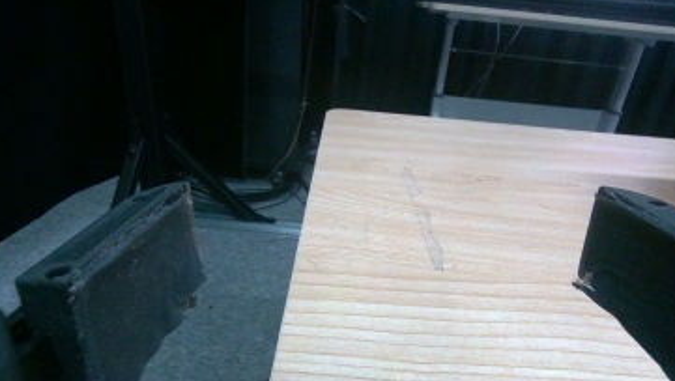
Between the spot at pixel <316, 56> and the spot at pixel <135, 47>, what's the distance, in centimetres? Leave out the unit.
53
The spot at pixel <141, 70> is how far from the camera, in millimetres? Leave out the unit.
861
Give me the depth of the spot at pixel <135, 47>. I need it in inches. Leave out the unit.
33
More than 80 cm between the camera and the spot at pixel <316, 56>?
yes
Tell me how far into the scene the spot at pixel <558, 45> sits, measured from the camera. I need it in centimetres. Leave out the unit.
119
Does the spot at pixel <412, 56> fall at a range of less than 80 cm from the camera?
no
